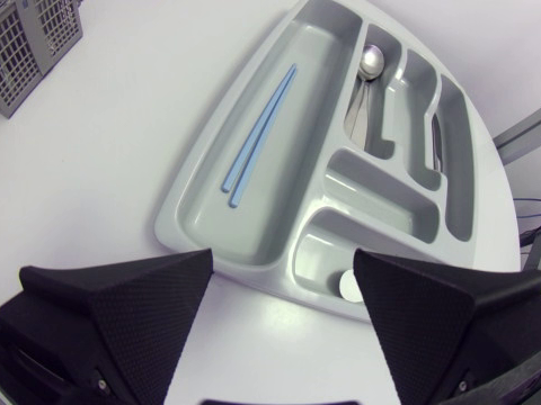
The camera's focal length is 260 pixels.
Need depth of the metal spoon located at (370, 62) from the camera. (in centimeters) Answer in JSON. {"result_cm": 28.0}
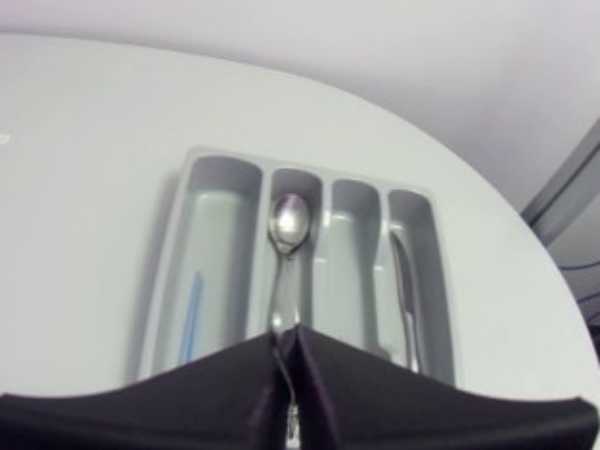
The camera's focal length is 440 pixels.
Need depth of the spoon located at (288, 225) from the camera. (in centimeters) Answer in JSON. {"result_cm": 46.3}
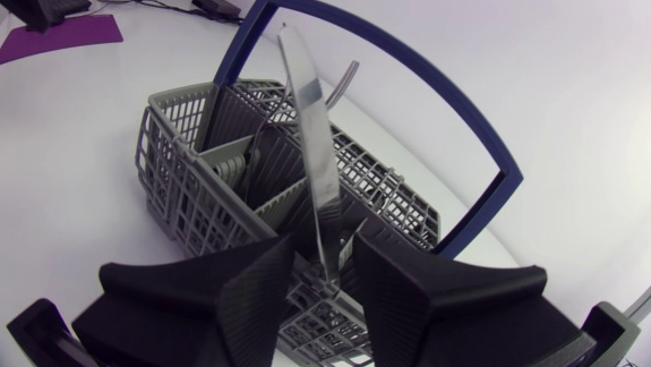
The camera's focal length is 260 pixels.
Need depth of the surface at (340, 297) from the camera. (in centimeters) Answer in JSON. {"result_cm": 11.7}
